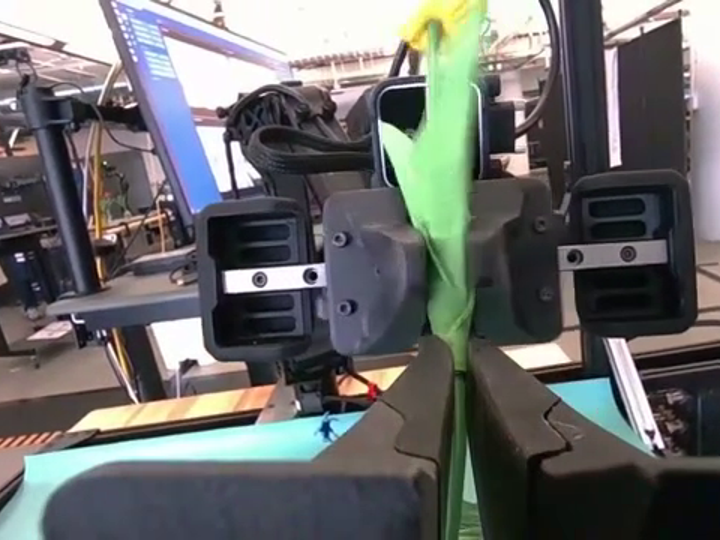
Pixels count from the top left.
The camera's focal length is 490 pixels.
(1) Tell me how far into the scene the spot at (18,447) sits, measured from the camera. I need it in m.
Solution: approx. 2.573m
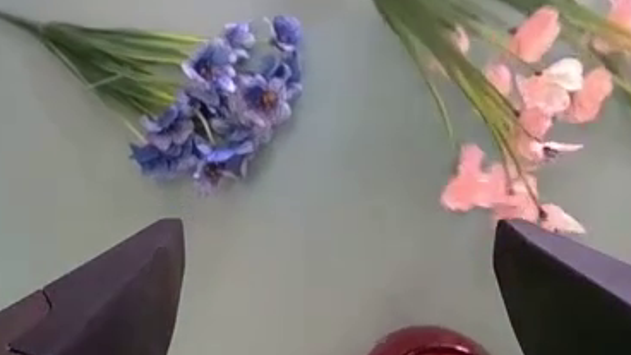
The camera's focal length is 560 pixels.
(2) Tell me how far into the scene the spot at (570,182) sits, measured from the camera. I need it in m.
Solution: approx. 0.301m
